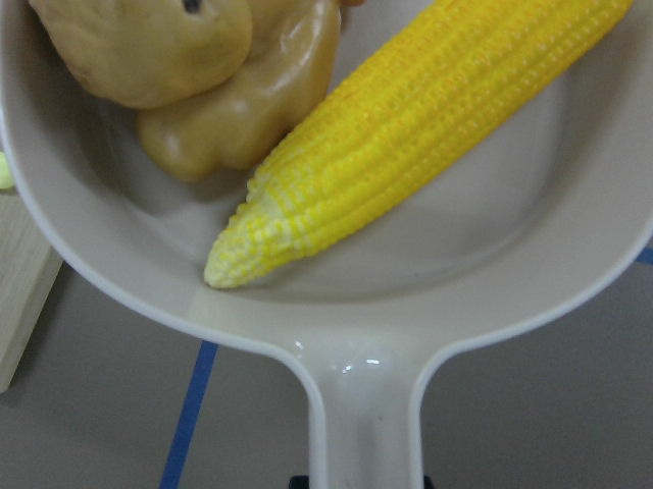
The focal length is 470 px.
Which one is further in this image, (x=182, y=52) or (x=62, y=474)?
(x=62, y=474)

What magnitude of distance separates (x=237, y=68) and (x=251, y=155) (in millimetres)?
28

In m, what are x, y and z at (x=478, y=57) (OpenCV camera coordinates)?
(0.049, -0.061, 0.153)

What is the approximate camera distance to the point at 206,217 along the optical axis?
0.588 ft

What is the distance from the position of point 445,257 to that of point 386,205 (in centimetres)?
3.9

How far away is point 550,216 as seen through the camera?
174 millimetres

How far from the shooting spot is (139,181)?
176mm

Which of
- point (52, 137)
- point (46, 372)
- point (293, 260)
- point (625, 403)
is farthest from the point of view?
point (46, 372)

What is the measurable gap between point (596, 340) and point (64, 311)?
1.033ft

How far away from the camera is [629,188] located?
149mm

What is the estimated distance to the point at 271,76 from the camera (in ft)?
0.514

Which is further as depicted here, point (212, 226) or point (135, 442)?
point (135, 442)

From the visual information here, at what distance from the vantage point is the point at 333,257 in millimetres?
180

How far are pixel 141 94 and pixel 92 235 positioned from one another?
4.5 cm

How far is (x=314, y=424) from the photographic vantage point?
124 millimetres

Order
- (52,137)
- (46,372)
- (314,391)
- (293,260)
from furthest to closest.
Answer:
(46,372) → (293,260) → (52,137) → (314,391)

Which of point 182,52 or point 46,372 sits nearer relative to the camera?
point 182,52

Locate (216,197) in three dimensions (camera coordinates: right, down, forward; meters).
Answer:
(-0.042, -0.019, 0.180)

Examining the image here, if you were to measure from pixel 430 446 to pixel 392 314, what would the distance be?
0.465 ft

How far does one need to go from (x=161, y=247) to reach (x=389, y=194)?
0.083 metres

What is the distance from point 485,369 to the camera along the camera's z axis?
271mm

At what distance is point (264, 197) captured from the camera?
0.507 ft

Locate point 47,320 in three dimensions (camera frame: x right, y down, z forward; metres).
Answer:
(-0.170, 0.044, 0.287)
